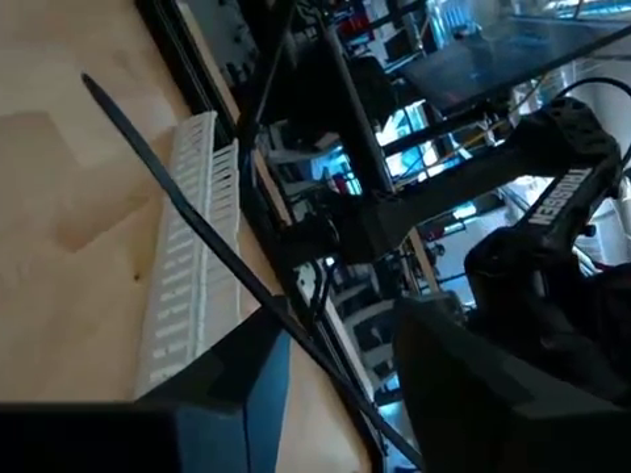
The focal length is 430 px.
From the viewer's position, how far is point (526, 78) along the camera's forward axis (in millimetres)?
792

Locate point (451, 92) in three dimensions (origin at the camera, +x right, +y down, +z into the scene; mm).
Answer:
(278, -295, 882)

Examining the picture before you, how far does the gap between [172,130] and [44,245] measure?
8.93 inches

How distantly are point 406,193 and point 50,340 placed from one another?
0.40 m

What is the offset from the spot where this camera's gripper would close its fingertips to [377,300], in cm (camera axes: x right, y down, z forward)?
(33.2, 33.0, 223.5)

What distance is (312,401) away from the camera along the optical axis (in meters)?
0.52

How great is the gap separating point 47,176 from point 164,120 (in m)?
0.19

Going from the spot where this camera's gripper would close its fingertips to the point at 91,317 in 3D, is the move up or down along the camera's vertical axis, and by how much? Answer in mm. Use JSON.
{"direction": "down", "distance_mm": 29}

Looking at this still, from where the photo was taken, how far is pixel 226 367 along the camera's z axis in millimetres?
66

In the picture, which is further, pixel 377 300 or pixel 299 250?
pixel 377 300

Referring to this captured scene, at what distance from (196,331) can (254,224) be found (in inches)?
11.13

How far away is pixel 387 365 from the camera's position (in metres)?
2.35

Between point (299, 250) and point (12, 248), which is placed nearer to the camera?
point (12, 248)

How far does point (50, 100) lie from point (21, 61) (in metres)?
0.03

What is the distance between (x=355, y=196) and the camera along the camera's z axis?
531 millimetres

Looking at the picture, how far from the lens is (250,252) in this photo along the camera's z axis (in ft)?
1.67

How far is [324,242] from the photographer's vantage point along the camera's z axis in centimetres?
54.5

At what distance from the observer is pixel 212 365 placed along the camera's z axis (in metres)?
0.07

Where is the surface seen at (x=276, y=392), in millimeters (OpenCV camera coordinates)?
(-7, 30, 81)

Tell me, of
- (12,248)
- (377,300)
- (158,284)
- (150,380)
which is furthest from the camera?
(377,300)

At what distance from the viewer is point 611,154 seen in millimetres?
449

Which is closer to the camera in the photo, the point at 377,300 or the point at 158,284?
the point at 158,284

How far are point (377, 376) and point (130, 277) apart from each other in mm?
2253

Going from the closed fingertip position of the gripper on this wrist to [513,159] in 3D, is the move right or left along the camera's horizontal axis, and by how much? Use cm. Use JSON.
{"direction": "right", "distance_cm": 22.4}

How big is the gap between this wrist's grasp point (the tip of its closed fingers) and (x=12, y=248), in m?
0.19

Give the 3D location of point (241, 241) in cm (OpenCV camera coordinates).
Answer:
(-8.7, 0.5, 49.4)

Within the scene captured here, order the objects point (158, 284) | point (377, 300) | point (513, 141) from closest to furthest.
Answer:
point (158, 284) < point (513, 141) < point (377, 300)
